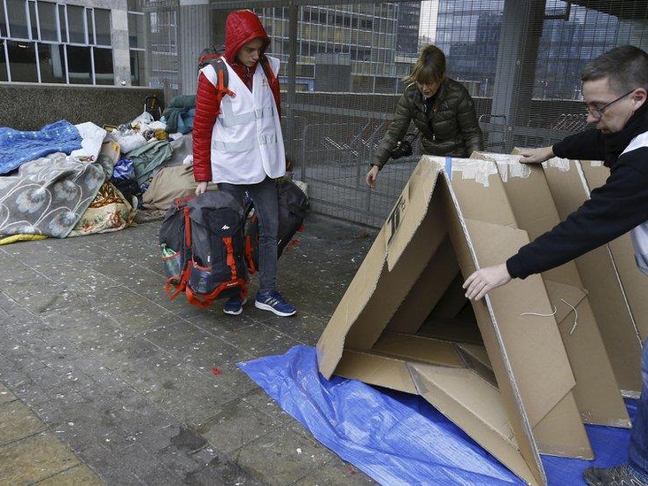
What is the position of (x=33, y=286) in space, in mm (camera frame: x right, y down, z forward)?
(-2098, 314, 4254)

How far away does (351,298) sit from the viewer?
2860 mm

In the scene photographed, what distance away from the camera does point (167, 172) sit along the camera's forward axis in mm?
6407

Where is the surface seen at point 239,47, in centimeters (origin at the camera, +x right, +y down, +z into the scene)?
(-48, -113, 331)

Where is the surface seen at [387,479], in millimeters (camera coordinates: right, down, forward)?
(254, 946, 2264)

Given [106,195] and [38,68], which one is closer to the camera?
[106,195]

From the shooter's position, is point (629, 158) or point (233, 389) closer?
point (629, 158)

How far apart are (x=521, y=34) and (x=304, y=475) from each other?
3.84m

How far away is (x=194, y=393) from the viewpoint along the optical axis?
114 inches

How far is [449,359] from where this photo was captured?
2849mm

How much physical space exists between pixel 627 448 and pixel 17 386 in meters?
2.93

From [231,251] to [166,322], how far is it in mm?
658

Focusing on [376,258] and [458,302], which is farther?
[458,302]

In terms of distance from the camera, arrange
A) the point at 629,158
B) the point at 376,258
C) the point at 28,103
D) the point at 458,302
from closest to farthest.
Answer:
the point at 629,158 → the point at 376,258 → the point at 458,302 → the point at 28,103

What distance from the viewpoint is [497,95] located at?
4.72 metres

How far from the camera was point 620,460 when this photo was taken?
7.86ft

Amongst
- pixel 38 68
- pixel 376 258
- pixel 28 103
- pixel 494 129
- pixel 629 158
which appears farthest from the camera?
pixel 38 68

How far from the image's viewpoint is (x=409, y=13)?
530cm

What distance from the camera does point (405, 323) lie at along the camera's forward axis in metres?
3.12

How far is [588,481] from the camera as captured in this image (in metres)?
2.23

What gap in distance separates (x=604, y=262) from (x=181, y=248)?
241cm

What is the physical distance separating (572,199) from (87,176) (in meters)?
4.62

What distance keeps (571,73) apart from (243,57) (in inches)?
101
